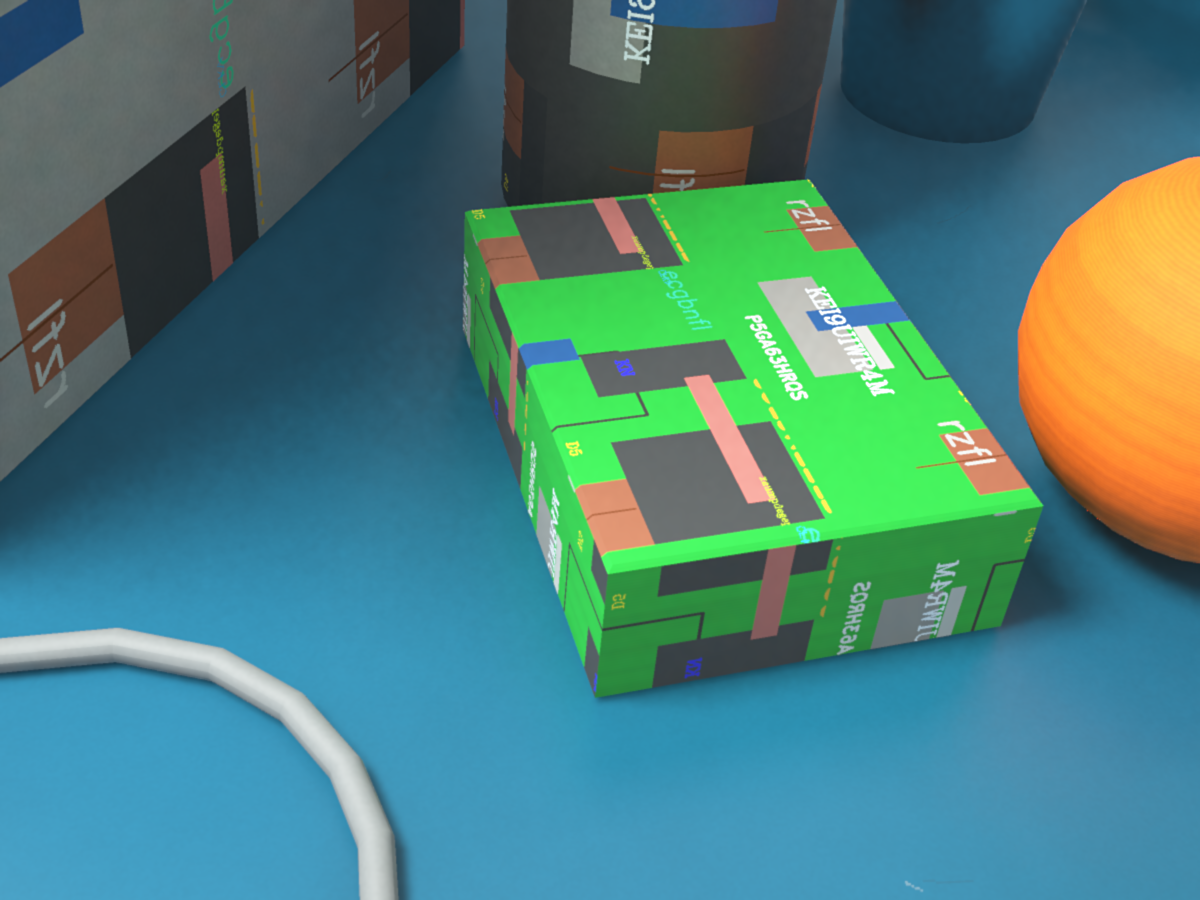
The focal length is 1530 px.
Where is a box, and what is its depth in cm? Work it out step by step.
Position in the image: (733, 435)
Edges: (509, 458), (952, 379)
Size in the image = sqrt((952 - 509)^2 + (458 - 379)^2) = 450 px
Physical size: about 7.3 cm
Depth = focal length * physical size / size in the image = 1530 * 7.3 / 450 = 24.8 cm
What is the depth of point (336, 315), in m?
0.289
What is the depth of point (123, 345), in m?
0.270
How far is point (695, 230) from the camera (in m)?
0.269
